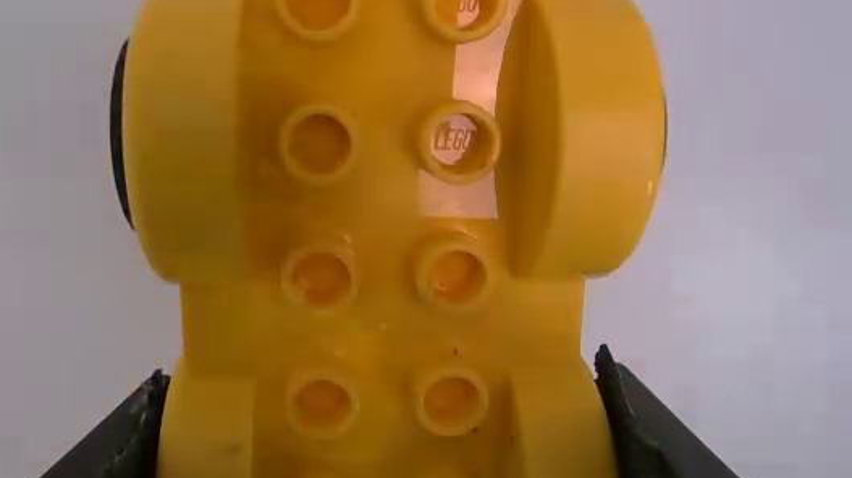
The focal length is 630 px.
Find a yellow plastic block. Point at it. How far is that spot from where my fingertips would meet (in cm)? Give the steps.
Where the fingertips would meet: at (351, 412), depth ≈ 9.5 cm
Yellow plastic block: at (393, 136), depth ≈ 7.2 cm
Ahead = object depth - fingertip depth = 7.2 - 9.5 = -2.3 cm
Right of the fingertips ≈ 0.5 cm
Down from the fingertips ≈ -4.0 cm
Total distance = √(ahead² + right² + down²) = √((-2.3)² + 0.5² + (-4.0)²) = 4.6 cm
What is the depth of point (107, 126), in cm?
16.3
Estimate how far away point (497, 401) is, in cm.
8.0
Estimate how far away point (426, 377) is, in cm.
7.7
